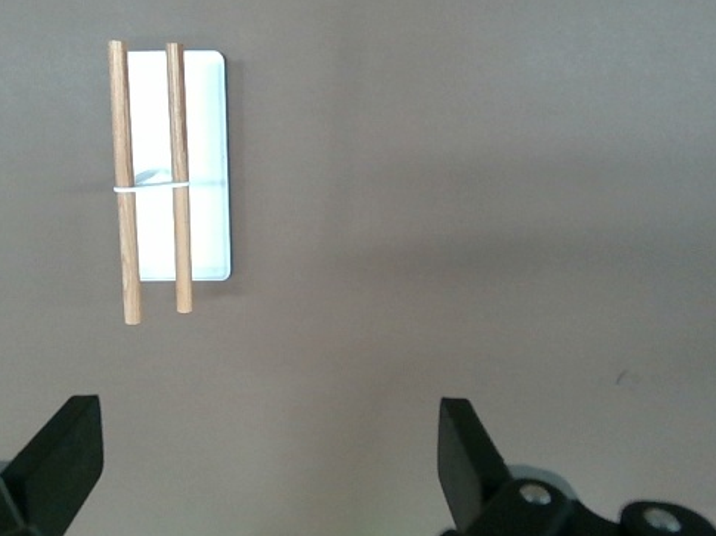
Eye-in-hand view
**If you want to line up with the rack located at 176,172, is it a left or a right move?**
left

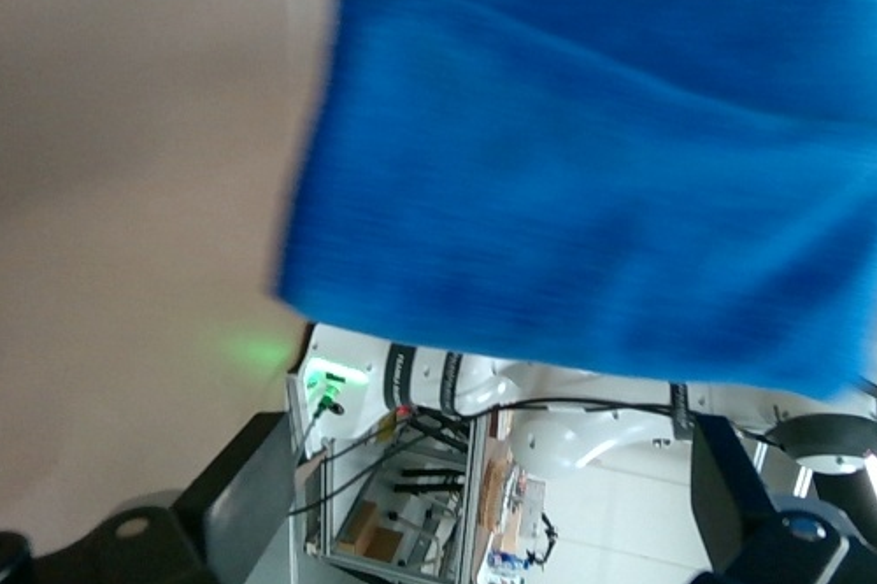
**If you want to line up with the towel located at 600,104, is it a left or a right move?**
right

